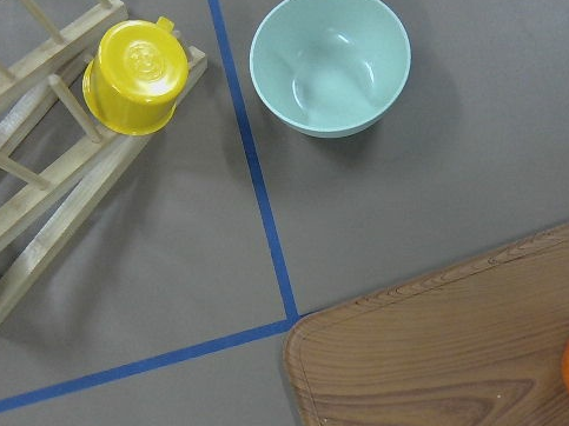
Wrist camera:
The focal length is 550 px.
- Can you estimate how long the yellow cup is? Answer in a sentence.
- The longest visible dimension of the yellow cup is 97 mm.
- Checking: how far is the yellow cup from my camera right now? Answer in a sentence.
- The range from the camera to the yellow cup is 407 mm.
